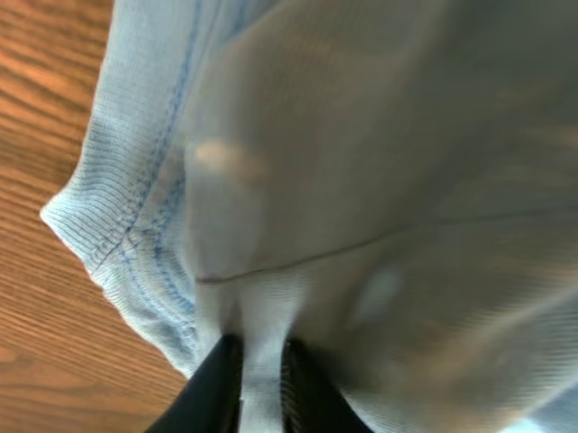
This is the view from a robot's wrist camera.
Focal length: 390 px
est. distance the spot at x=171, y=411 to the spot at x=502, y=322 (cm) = 7.2
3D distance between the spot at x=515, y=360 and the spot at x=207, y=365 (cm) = 7.1
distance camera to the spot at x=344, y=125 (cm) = 7.4
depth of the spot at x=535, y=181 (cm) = 7.4
